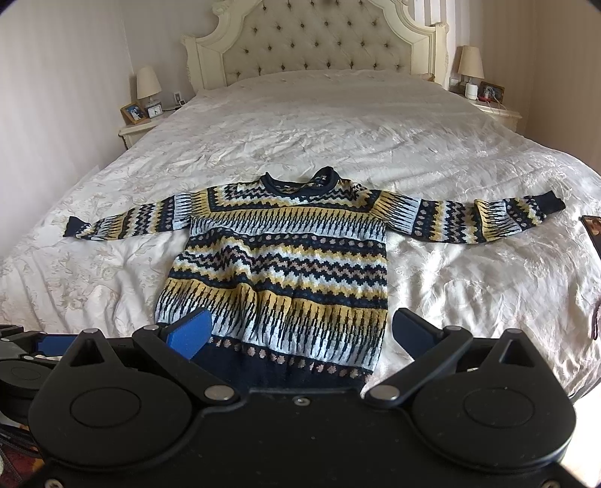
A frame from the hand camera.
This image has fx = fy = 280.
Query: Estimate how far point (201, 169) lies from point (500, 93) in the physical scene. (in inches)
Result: About 77.4 inches.
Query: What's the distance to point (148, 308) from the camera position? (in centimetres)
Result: I'd say 38.0 centimetres.
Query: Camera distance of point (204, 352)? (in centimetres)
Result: It's 33.8 centimetres away.
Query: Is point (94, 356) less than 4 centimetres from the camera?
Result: no
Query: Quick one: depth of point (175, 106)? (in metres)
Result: Point (175, 106) sits about 1.700 metres away.
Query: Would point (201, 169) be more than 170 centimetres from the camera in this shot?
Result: no
